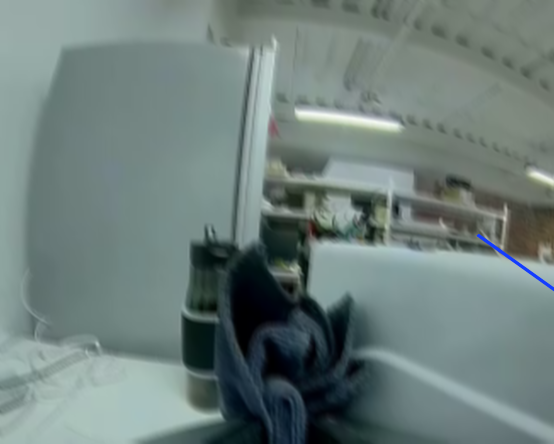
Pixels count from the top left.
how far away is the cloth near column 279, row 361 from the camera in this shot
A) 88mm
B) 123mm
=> A
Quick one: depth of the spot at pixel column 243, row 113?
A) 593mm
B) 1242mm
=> A
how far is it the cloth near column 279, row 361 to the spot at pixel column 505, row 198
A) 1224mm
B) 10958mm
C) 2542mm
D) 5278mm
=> D
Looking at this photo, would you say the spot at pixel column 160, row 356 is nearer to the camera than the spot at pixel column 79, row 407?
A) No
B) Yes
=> A
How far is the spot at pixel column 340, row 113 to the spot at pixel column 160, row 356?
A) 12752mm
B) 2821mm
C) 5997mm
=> B
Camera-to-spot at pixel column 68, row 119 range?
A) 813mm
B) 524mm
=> B
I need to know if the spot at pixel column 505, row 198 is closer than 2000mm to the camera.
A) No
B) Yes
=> A
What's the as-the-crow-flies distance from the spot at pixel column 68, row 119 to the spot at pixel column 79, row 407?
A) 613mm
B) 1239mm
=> A
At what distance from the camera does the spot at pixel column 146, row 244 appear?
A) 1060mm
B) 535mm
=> B
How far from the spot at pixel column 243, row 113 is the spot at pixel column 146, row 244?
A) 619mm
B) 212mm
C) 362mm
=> C
